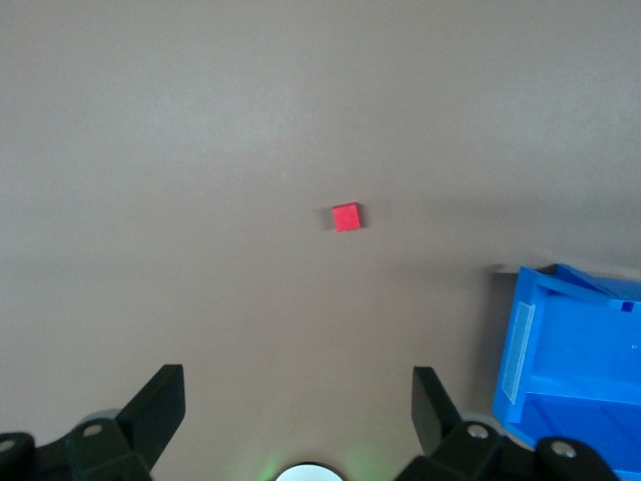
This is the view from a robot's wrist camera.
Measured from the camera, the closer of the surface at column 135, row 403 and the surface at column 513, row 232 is the surface at column 135, row 403.
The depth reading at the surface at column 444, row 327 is 62.3 cm.
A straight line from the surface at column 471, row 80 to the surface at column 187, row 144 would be 42.9 cm long.
